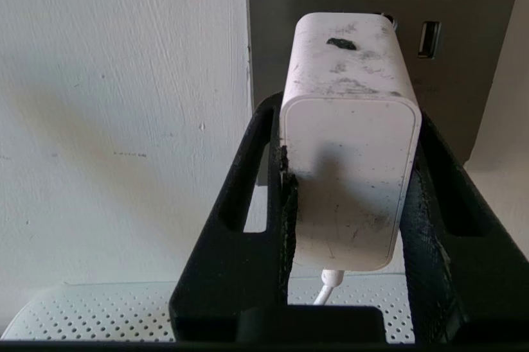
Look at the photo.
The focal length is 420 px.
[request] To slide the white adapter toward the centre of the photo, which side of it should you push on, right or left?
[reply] right
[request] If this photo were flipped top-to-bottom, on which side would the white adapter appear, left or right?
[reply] right
